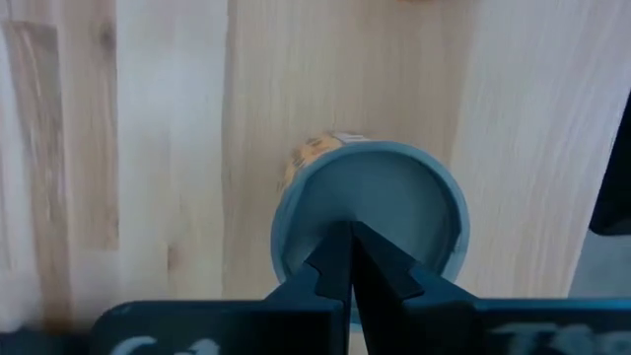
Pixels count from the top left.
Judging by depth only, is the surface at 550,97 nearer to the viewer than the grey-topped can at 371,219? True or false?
false
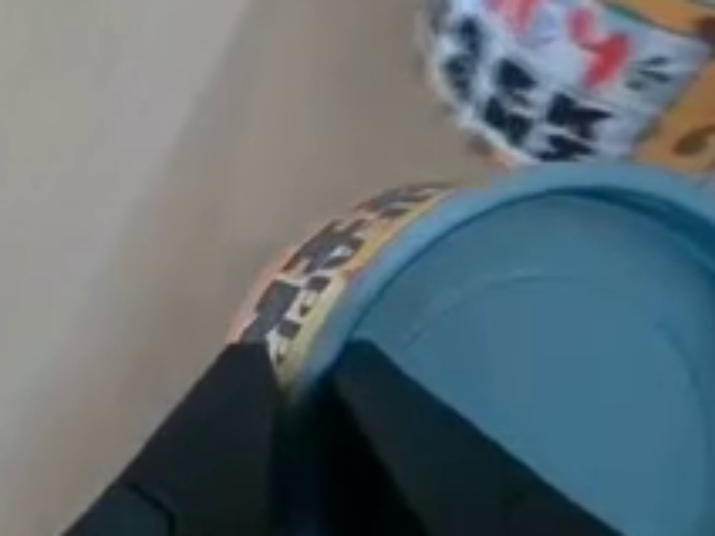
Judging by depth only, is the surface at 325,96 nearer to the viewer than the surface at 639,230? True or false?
false
